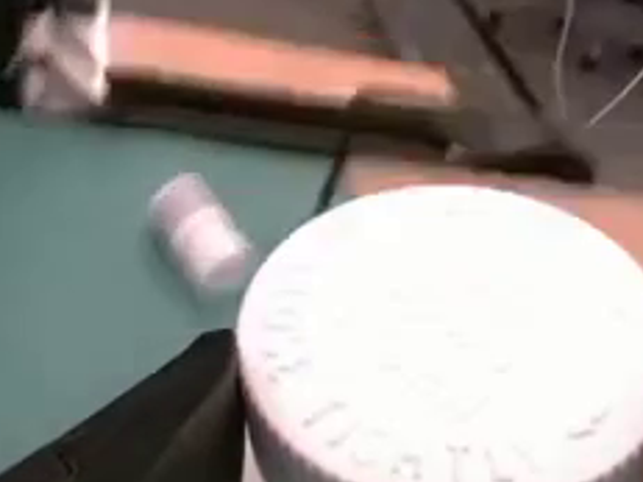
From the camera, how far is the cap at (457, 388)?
3.8 inches, roughly.
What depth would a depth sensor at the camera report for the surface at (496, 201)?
Its depth is about 4.6 inches.
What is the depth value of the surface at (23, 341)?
Around 17.4 inches.
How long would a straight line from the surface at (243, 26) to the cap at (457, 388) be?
Close to 106.9 inches.
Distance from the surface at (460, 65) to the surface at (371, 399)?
About 113.9 inches apart.
